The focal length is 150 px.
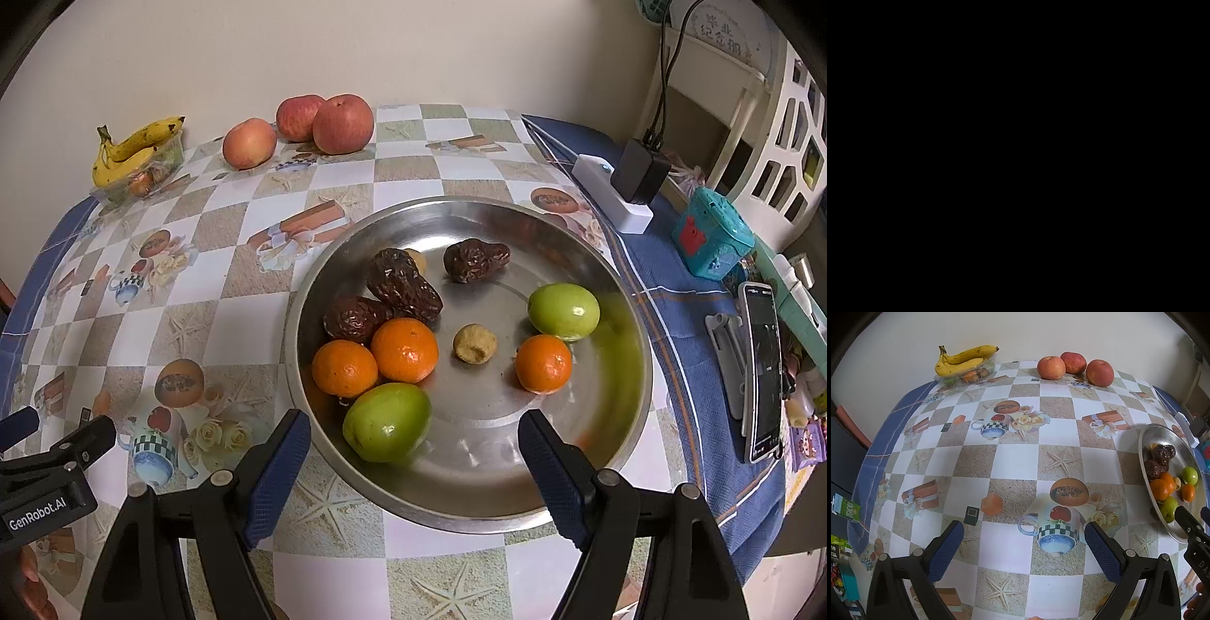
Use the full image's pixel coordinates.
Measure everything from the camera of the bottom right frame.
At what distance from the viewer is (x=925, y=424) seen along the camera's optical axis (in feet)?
0.93

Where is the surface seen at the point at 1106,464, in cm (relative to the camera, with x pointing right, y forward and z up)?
(12.7, 19.6, 2.2)

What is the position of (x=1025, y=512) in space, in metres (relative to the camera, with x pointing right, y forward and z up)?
(0.003, 0.179, -0.043)

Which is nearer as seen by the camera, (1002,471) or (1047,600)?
(1047,600)

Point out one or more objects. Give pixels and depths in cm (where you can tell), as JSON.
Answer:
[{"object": "checked patterned cloth", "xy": [1016, 461], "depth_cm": 21.3}, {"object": "green carton", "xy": [845, 509]}, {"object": "clear tray", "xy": [963, 377]}, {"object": "plate", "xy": [1146, 444], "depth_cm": 19.1}]

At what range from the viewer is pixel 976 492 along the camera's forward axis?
197mm

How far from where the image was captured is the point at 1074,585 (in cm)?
13.3

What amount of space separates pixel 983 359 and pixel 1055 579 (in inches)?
19.93

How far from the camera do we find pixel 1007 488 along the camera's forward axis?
0.20 m

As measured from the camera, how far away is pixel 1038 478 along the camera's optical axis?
0.647ft

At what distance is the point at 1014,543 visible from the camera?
0.537 feet

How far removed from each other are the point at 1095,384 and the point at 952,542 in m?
0.41

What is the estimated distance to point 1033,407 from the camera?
257mm

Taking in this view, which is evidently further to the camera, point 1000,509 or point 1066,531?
point 1000,509

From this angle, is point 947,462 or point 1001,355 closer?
point 947,462

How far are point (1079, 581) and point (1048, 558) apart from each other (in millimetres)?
51

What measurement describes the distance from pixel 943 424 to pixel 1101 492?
32.7 centimetres

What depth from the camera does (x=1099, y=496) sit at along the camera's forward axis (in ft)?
0.58
